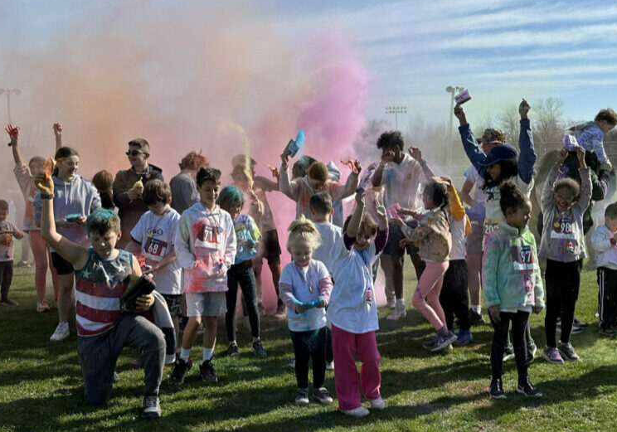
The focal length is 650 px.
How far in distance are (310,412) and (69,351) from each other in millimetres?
3154

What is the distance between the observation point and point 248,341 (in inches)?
280

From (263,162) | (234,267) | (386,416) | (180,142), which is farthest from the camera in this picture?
(180,142)

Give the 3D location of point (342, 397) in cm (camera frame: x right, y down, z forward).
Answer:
(25, 138, 486)

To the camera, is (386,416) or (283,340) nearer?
(386,416)

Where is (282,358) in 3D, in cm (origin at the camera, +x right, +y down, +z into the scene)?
(-26, 141, 638)

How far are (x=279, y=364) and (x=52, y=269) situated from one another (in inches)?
158

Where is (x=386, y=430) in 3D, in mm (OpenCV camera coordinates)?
(553, 1516, 4499)

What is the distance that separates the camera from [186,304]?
19.1 feet

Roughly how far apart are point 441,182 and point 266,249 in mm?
2444

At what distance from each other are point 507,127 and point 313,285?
2865 cm

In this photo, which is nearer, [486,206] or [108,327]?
[108,327]

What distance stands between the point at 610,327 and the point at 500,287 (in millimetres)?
2942

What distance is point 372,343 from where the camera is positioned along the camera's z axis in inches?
194

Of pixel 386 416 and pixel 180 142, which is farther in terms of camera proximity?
pixel 180 142

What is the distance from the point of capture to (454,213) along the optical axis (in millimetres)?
6170

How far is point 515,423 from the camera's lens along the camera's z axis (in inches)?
180

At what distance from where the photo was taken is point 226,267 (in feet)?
18.9

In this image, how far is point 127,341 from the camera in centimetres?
511

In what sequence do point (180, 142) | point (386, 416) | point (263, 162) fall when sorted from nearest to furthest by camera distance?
point (386, 416)
point (263, 162)
point (180, 142)

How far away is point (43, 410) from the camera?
201 inches

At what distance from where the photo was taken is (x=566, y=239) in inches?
237

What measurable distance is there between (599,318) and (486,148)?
2476 millimetres
